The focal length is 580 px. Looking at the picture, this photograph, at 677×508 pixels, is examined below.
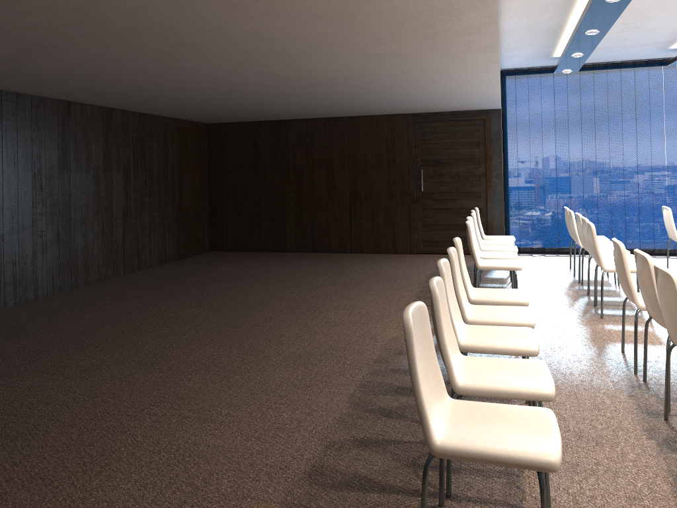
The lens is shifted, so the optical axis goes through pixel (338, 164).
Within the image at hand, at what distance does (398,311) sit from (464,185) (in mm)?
4394

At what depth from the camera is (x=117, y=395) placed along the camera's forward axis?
12.5 ft

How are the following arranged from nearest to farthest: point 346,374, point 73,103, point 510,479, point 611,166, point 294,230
point 510,479 < point 346,374 < point 73,103 < point 611,166 < point 294,230

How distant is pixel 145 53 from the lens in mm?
4847

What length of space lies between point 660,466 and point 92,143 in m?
7.41

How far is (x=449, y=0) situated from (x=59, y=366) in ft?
12.8

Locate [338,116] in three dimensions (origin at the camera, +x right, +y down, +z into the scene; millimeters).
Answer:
(6, -860, 10449)

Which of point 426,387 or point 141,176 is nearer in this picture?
point 426,387

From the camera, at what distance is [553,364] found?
421 cm

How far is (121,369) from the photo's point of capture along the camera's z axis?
14.2ft

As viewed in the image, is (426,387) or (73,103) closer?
(426,387)

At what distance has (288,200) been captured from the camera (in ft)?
35.1

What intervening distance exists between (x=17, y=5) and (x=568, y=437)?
3.94m

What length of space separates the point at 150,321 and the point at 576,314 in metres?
4.19

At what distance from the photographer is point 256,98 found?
7.80 meters

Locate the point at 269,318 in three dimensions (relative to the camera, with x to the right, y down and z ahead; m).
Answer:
(-0.69, 1.53, 5.77)

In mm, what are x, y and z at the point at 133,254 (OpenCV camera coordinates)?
(-3120, 1369, 8835)

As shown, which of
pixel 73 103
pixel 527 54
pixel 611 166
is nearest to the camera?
pixel 73 103

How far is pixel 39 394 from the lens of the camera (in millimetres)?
3850

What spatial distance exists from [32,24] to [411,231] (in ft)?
24.2

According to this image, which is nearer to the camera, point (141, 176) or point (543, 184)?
point (141, 176)

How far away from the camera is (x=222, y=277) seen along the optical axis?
26.9 ft

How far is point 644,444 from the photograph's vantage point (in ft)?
9.72
